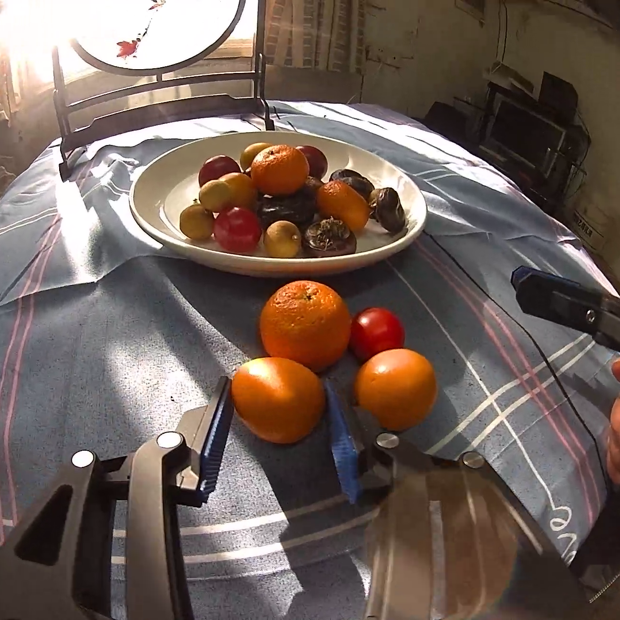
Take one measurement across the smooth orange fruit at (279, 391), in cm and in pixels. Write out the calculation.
Real size ≈ 3.4 cm
Opposite edges: (279, 357), (279, 444)
Apparent size = 444 − 357 = 87 px
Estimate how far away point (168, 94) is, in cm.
85.0
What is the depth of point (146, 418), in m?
0.127
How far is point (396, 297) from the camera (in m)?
0.187
